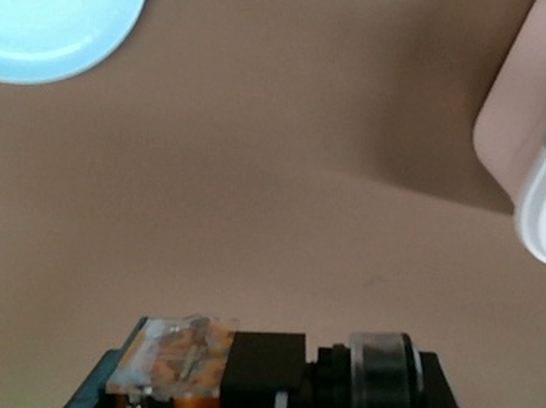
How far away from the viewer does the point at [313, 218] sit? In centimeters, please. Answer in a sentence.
The depth of the point at [313, 218] is 58.9 cm.
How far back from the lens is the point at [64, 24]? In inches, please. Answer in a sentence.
The camera is separated from the point at [64, 24] by 18.0 in.
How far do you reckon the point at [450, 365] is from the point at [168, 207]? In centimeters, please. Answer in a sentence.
The point at [450, 365] and the point at [168, 207] sit about 38.9 cm from each other.
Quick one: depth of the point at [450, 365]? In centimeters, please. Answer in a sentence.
The distance from the camera to the point at [450, 365] is 72.3 cm.
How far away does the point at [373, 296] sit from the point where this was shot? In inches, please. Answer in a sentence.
The camera sees the point at [373, 296] at a depth of 25.6 in.
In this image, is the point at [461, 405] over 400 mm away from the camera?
Yep.
